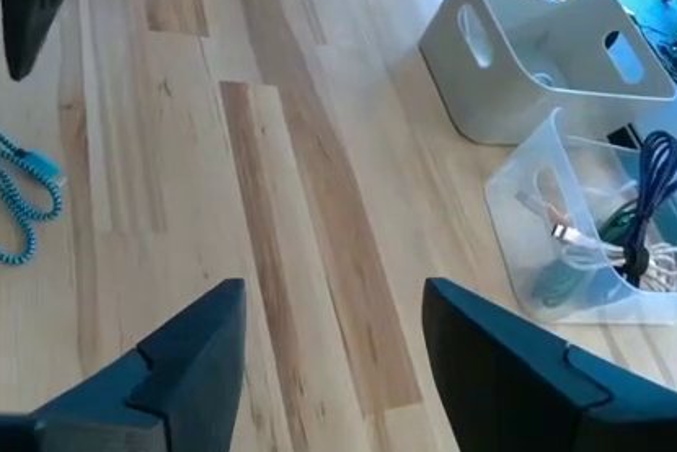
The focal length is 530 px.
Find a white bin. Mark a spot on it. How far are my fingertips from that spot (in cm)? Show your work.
Where the fingertips would meet: pixel (343, 297), depth ≈ 10.9 cm
White bin: pixel (540, 51), depth ≈ 53.1 cm
Forward = object depth − fingertip depth = 53.1 − 10.9 = 42.2 cm
Right of the fingertips ≈ 24.0 cm
Down from the fingertips ≈ -17.6 cm
Total distance = √(forward² + right² + down²) = √(42.2² + 24.0² + (-17.6)²) = 51.6 cm
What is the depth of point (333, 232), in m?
0.34
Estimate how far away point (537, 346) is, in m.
0.07
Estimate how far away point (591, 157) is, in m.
0.46
